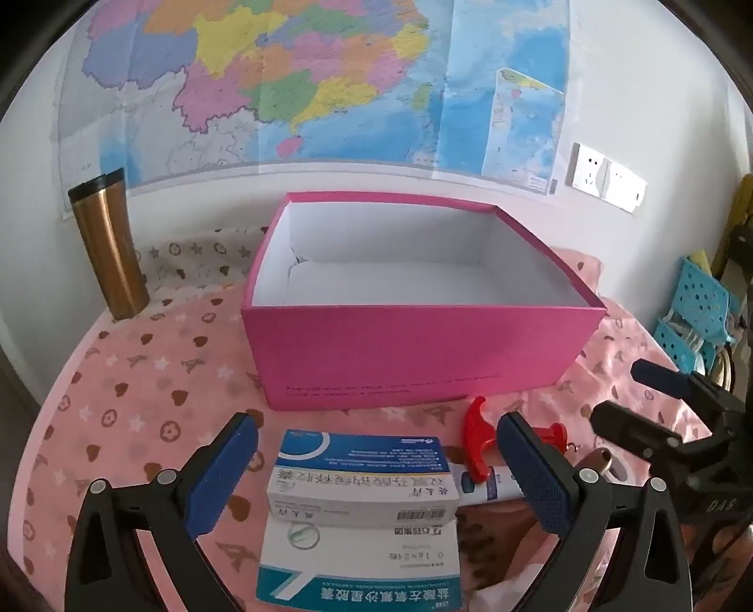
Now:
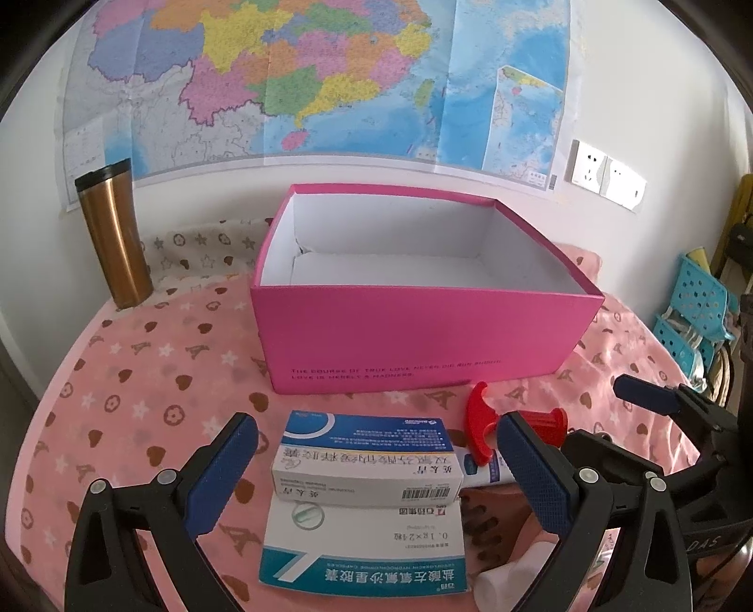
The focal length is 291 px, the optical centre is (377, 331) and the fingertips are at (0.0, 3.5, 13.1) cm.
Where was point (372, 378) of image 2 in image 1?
[368, 395]
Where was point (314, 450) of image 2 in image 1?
[309, 471]
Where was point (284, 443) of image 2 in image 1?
[278, 464]
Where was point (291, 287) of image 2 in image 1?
[284, 307]
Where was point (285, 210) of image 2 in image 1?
[280, 220]
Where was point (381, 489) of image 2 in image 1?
[376, 511]
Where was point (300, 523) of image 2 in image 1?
[296, 542]
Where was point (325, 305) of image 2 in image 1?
[320, 323]
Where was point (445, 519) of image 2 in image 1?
[441, 539]
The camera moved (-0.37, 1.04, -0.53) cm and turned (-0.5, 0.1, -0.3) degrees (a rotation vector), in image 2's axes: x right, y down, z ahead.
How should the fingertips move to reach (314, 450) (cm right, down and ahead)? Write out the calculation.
In image 1: (309, 471)
Lens distortion: too large to triangulate
Depth by eye ≈ 15.7 cm
Right of the camera ≈ -3.7 cm
Down from the camera ≈ 6.9 cm
From the fingertips = (right, down, depth) − fingertips = (-3.7, 6.9, 15.7) − (0.0, 3.5, 13.1) = (-3.7, 3.4, 2.6) cm
Would closing now pinch that exact spot? no
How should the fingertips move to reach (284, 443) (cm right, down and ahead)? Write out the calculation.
In image 1: (278, 464)
Lens distortion: too large to triangulate
Depth by eye ≈ 15.8 cm
Right of the camera ≈ -5.6 cm
Down from the camera ≈ 6.7 cm
From the fingertips = (right, down, depth) − fingertips = (-5.6, 6.7, 15.8) − (0.0, 3.5, 13.1) = (-5.6, 3.2, 2.7) cm
Would closing now pinch that exact spot? no
